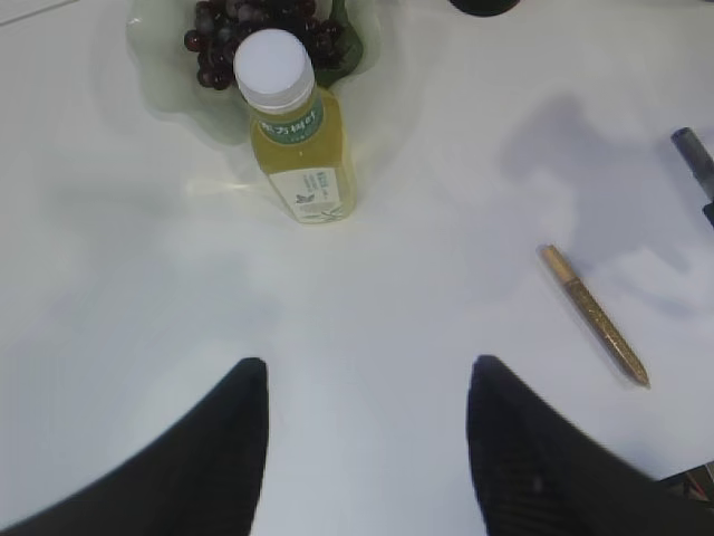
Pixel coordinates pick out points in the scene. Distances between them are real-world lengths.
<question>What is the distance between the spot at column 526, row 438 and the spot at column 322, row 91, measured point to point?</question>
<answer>Looks like 29.9 centimetres.</answer>
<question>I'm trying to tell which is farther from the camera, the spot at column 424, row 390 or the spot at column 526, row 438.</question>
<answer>That would be the spot at column 424, row 390.</answer>
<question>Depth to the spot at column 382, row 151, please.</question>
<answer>Close to 49.0 centimetres.</answer>
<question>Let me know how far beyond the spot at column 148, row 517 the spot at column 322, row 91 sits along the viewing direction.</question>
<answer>28.7 centimetres, approximately.</answer>
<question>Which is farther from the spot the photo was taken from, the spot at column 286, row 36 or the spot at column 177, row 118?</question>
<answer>My answer is the spot at column 177, row 118.</answer>
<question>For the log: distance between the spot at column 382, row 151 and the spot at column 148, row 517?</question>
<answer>44.5 centimetres</answer>
